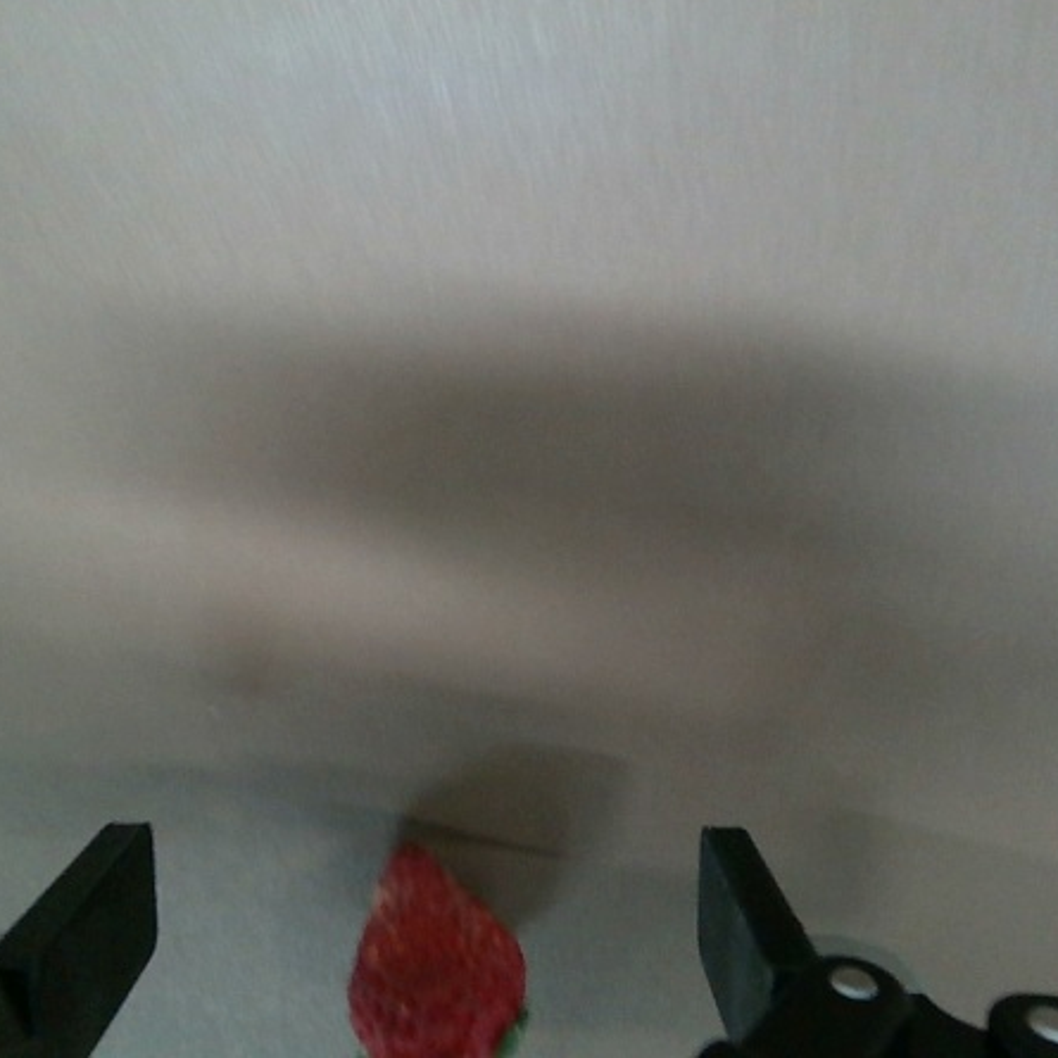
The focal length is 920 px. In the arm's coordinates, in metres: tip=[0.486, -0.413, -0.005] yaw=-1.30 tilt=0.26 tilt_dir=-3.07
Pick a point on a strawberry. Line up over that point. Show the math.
Strawberry: pixel (436, 987)
Spot straight below the gripper: (429, 846)
Error right in the picture: about 0.004 m
Error up in the picture: about -0.007 m
Picture right, in the arm's axes = (cos(yaw), sin(yaw)) = (cos(-1.30), sin(-1.30)) = (0.267, -0.964)
Picture up, in the arm's axes = (-sin(yaw), cos(yaw)) = (0.964, 0.267)
Move = error right * picture right + error up * picture up = 0.004 * (0.267, -0.964) + (-0.007) * (0.964, 0.267) = (-0.006, -0.006) m
Goal = tip + move = (0.486, -0.413) + (-0.006, -0.006) = (0.480, -0.419) m
Distance to move = sqrt((-0.006)^2 + (-0.006)^2) = 0.008 m
Lined up before the move (within 0.02 m)? 0.008 < 0.02, so yes
